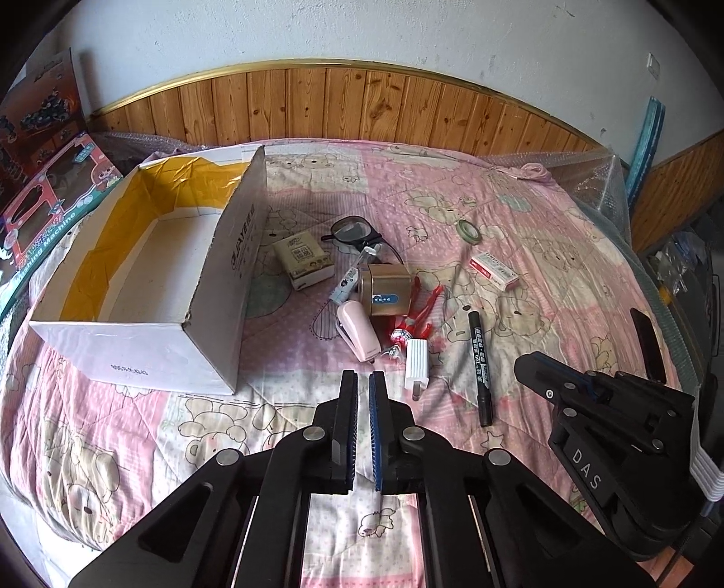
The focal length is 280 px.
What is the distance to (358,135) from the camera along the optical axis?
0.604 metres

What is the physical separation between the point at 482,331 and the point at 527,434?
0.439ft

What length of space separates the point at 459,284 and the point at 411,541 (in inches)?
12.35

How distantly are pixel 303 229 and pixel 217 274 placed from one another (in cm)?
22.1

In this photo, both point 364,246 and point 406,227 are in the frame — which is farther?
point 406,227

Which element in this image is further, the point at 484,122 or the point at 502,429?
the point at 484,122

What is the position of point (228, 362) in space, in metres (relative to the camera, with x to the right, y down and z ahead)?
(-0.120, 0.050, 0.228)

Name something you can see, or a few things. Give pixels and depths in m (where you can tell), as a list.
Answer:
- cream packet [303,255]: 0.331 m
- red-white box [493,271]: 0.360 m
- black marker [479,362]: 0.280 m
- black phone [647,343]
- open white cardboard box [213,289]: 0.196 m
- wood-panelled wall [362,108]: 0.545 m

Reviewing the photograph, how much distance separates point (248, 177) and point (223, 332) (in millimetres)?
180

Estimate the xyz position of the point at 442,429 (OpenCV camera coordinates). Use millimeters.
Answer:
(77, 118, 241)

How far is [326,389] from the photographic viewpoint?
257 mm

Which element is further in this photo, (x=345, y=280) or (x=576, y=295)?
(x=576, y=295)

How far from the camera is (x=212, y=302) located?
19.4 cm

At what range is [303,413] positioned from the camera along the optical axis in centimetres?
23.9

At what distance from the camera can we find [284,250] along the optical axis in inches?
13.16

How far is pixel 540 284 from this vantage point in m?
0.387

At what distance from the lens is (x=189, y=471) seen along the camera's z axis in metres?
0.183

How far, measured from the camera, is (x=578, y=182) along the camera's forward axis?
0.685 meters
